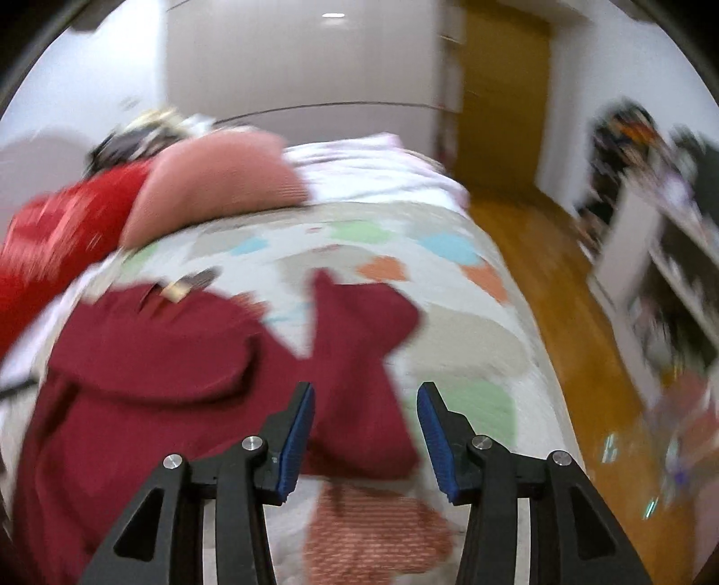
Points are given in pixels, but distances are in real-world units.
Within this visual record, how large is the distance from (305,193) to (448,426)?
1.620 feet

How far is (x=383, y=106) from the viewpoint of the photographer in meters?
1.45

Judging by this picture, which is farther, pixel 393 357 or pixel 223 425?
pixel 393 357

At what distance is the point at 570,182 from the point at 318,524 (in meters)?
2.83

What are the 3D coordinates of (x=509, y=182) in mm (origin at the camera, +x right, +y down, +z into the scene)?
(1522, -1391, 2299)

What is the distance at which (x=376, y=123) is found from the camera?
154.9 centimetres

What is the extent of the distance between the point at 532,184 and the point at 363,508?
3.18 meters

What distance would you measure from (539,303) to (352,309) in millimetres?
1254

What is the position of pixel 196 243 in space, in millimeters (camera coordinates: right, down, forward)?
(-287, -132, 413)

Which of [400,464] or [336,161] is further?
[336,161]

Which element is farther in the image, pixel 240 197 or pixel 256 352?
pixel 240 197

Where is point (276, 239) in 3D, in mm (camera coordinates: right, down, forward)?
(-131, -124, 407)

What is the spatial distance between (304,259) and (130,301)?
0.27m

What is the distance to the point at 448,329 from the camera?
0.861 feet

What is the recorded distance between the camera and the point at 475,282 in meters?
0.32

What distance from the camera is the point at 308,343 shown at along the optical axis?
0.25 meters

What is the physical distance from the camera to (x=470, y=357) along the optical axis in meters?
0.24

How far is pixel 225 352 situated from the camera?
23.8cm

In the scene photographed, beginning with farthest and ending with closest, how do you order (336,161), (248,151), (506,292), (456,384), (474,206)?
(474,206)
(336,161)
(248,151)
(506,292)
(456,384)

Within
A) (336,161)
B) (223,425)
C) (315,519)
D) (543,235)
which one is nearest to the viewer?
(315,519)

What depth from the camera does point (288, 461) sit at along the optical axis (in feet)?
0.23

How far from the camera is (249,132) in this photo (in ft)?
1.71

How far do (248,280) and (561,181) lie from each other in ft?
9.26
